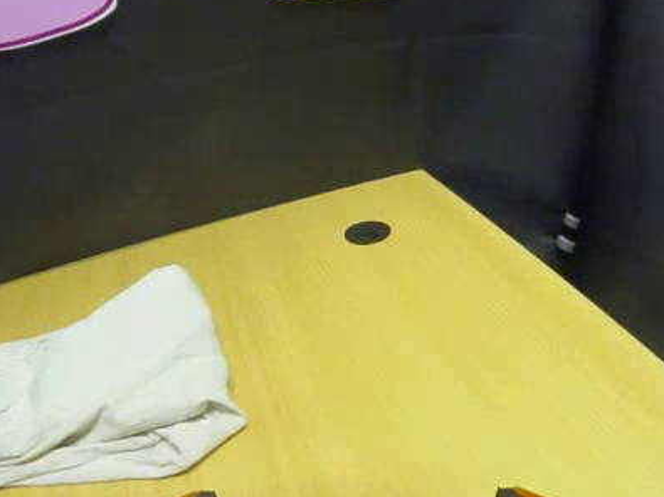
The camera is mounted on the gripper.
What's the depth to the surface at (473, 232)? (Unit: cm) The depth is 61.2 cm.
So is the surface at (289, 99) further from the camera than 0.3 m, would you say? yes
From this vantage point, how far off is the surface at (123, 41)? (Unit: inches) I'd say 19.6 in.
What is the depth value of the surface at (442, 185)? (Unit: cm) Around 73.1 cm.
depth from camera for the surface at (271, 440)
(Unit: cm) It's roughly 38.5 cm from the lens.
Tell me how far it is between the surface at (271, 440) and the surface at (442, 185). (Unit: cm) My estimate is 47.9 cm.
